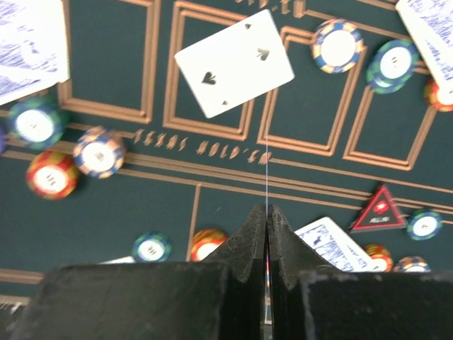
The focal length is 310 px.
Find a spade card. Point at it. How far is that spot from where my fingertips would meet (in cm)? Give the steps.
Where the fingertips would meet: at (265, 228), depth ≈ 14.8 cm
Spade card: at (233, 65), depth ≈ 27.5 cm
Forward = object depth − fingertip depth = 27.5 − 14.8 = 12.7 cm
Right of the fingertips ≈ -3.0 cm
Down from the fingertips ≈ -12.3 cm
Distance = √(forward² + right² + down²) = √(12.7² + (-3.0)² + (-12.3)²) = 17.9 cm
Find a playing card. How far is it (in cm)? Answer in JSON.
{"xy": [15, 28], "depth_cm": 24.7}
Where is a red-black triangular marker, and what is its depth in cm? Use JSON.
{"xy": [379, 216], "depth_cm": 34.8}
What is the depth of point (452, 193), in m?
0.353
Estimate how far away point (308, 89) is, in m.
0.290
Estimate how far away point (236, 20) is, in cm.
26.0
